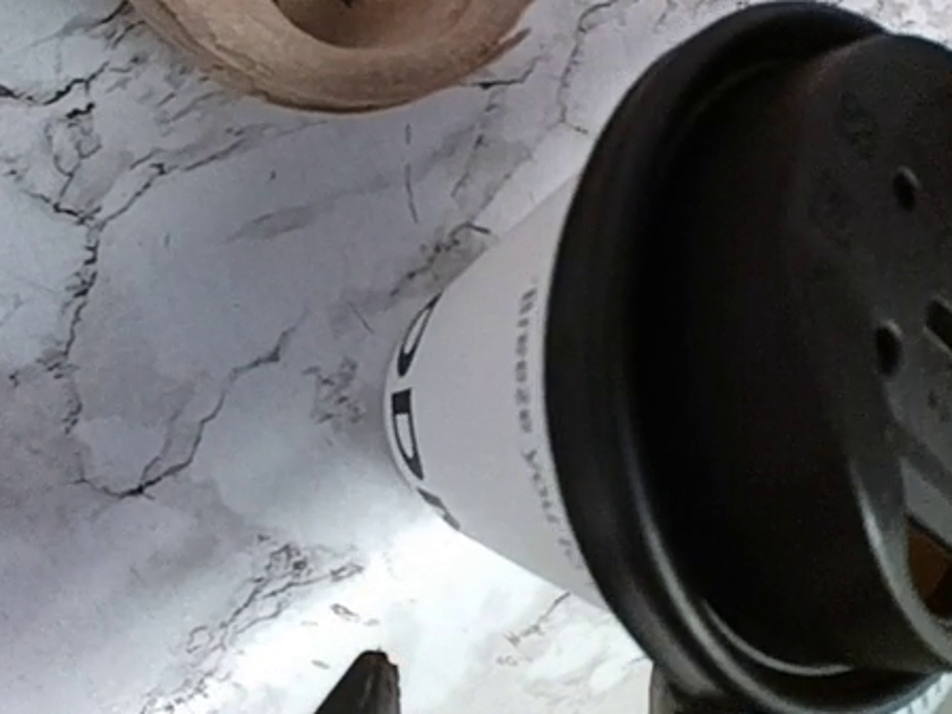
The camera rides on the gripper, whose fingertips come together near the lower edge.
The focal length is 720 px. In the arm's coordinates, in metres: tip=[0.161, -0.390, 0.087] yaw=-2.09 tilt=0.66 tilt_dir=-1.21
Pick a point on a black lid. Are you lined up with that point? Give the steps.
Black lid: pixel (812, 294)
Spot straight below the gripper: (381, 550)
Offset right in the picture ≈ 0.005 m
Offset up in the picture ≈ 0.052 m
Picture right, in the arm's axes = (cos(yaw), sin(yaw)) = (cos(-2.09), sin(-2.09)) = (-0.496, -0.868)
Picture up, in the arm's axes = (-sin(yaw), cos(yaw)) = (0.868, -0.496)
Move = offset right * picture right + offset up * picture up = 0.005 * (-0.496, -0.868) + 0.052 * (0.868, -0.496) = (0.043, -0.030) m
New position = tip + move = (0.161, -0.390) + (0.043, -0.030) = (0.204, -0.420) m
Length of the move = sqrt(0.043^2 + (-0.030)^2) = 0.052 m
Lined up (within 0.02 m)? 0.052 >= 0.02, so no
